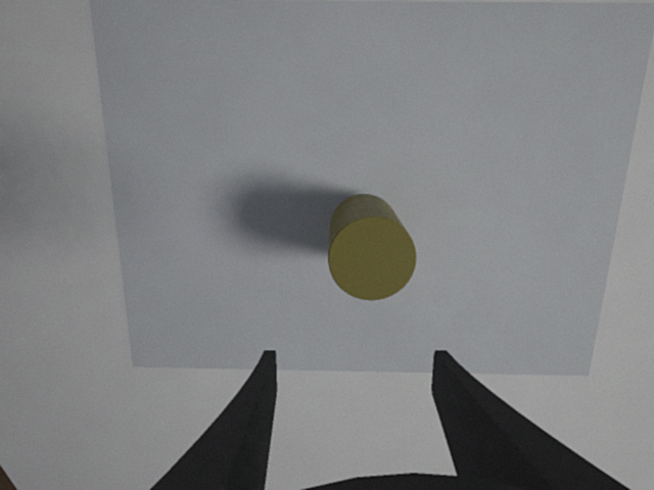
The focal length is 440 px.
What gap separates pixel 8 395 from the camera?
355 millimetres

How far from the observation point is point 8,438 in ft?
1.201

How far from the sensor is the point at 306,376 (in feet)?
1.133

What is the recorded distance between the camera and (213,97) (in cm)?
29.1

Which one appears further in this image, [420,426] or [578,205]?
[420,426]

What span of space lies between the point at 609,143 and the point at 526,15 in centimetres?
10.0

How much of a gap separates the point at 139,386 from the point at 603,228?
1.197 ft

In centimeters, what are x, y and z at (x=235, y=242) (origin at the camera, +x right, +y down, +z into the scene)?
(-6.5, -0.2, 31.7)

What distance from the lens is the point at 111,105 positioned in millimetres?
294

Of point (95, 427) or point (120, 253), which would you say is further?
point (95, 427)

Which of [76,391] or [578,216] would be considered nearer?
[578,216]

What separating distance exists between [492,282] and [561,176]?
8.6cm

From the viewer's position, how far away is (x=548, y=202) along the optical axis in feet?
1.001

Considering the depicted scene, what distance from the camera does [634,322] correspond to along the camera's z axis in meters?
0.328

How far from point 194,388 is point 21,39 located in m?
0.270

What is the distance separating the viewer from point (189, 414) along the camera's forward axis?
0.357 meters

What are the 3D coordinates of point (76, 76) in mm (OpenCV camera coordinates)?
(-164, -110, 290)
